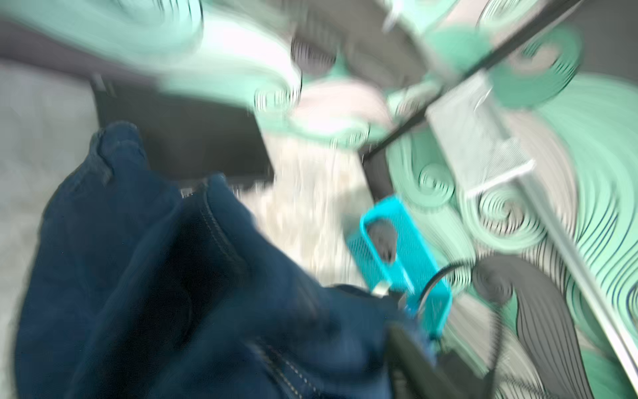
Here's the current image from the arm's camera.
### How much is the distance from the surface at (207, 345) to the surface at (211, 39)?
509 millimetres

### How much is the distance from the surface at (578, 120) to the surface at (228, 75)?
816 millimetres

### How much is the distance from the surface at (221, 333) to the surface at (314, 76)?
582 millimetres

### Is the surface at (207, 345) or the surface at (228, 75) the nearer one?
the surface at (207, 345)

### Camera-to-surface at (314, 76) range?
553 millimetres

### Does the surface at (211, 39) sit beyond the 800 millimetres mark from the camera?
no

